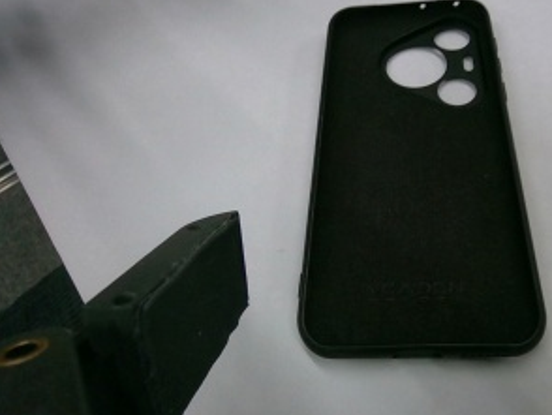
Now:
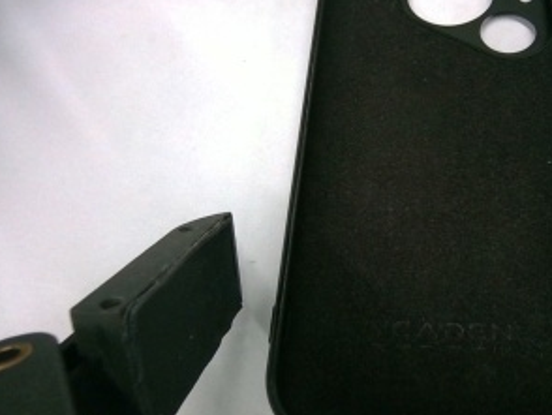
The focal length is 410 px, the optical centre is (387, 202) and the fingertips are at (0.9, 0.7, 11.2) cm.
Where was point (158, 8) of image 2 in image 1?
[201, 70]
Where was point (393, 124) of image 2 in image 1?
[378, 155]
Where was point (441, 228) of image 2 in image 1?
[413, 221]
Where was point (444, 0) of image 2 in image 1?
[412, 70]
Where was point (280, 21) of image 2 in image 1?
[295, 85]
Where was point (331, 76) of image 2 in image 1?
[334, 123]
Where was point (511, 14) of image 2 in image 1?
[459, 78]
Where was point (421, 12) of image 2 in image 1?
[396, 78]
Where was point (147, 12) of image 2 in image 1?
[193, 71]
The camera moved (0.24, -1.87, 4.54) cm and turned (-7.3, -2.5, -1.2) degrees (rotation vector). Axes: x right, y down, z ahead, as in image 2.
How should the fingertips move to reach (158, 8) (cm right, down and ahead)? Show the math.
Match in image 1: (201, 70)
Lens distortion: small
Without the rotation = (201, 70) rotated by (7.3, 2.5, 1.2) degrees = (217, 9)
Shift in x = 217 - 158 = 59 px
Pixels from centre = 217 - 387 = -170 px
Depth = (focal length * move right - pixels from centre * move ahead) / shift = (410 * 0.24 - (-170) * 4.54) / 59 = (98.4 - (-771.8)) / 59 = 870.2 / 59 = 14.7 cm
Right of the camera = (x - centre x) * depth / focal length = (158 - 387) * 14.7 / 410 = -8.2 cm
Down from the camera = (y - centre y) * depth / focal length = (8 - 202) * 14.7 / 410 = -7.0 cm
From the fingertips = (right, down, depth) - fingertips = (-8.2, -7.0, 14.7) - (0.9, 0.7, 11.2) = (-9.1, -7.7, 3.5) cm
Between the fingers? no
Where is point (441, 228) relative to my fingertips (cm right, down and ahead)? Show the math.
Match in image 1: (413, 221)
Lens distortion: small
Without the rotation = (413, 221) rotated by (7.3, 2.5, 1.2) degrees = (431, 169)
Shift in y = 169 - 228 = -59 px
Pixels from centre = 169 - 202 = -33 px
Depth = (focal length * move down - pixels from centre * move ahead) / shift = (410 * (-1.87) - (-33) * 4.54) / (-59) = (-766.7 - (-149.82)) / (-59) = -616.88 / (-59) = 10.5 cm
Right of the camera = (x - centre x) * depth / focal length = (441 - 387) * 10.5 / 410 = 1.4 cm
Down from the camera = (y - centre y) * depth / focal length = (228 - 202) * 10.5 / 410 = 0.7 cm
From the fingertips = (right, down, depth) - fingertips = (1.4, 0.7, 10.5) - (0.9, 0.7, 11.2) = (0.5, 0.0, -0.7) cm
Between the fingers? yes
